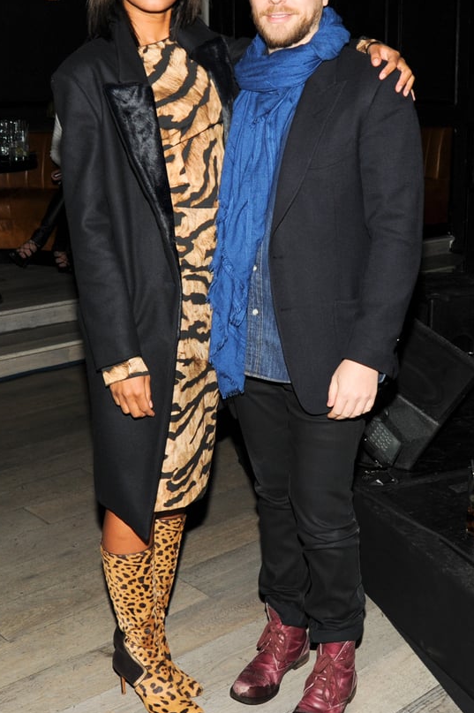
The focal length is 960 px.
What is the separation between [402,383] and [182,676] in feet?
4.27

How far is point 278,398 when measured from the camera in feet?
6.88

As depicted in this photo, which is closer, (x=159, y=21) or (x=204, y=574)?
(x=159, y=21)

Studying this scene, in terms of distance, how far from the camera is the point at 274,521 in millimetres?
2238

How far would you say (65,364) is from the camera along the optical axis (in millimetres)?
5043

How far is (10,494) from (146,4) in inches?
82.6

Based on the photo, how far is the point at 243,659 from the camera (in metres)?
2.49

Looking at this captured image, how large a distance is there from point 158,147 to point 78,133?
15 cm

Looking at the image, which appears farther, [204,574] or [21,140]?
[21,140]

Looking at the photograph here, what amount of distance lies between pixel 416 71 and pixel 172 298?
19.6 feet

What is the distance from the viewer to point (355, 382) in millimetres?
1887

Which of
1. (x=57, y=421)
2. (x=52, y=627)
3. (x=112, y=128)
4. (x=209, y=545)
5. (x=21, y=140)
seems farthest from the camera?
(x=21, y=140)

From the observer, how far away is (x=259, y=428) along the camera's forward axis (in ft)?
7.02

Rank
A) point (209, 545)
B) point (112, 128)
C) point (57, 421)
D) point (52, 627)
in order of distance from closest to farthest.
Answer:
1. point (112, 128)
2. point (52, 627)
3. point (209, 545)
4. point (57, 421)

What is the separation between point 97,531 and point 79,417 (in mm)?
1127

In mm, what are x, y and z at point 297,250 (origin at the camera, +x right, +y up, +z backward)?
(120, 208, -1885)

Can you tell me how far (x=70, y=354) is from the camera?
200 inches

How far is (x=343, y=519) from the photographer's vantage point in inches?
81.9

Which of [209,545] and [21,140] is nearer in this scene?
[209,545]

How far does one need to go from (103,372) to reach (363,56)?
82 cm

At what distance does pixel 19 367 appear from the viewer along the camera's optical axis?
4878 millimetres

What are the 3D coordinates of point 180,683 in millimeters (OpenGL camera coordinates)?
(-131, -758, -2267)

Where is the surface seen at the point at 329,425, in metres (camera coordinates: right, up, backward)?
(0.19, -0.14, -1.99)
